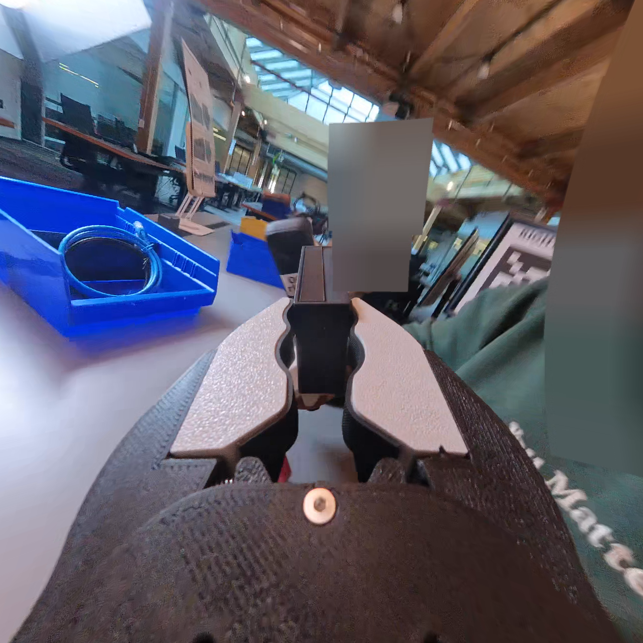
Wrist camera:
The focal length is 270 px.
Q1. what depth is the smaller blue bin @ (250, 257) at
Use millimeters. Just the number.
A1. 818

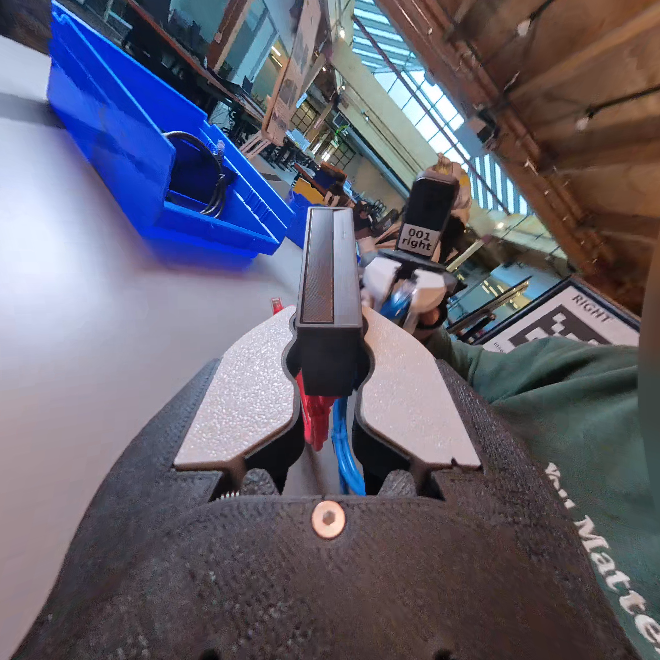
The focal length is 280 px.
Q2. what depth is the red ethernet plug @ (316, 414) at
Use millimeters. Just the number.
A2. 148

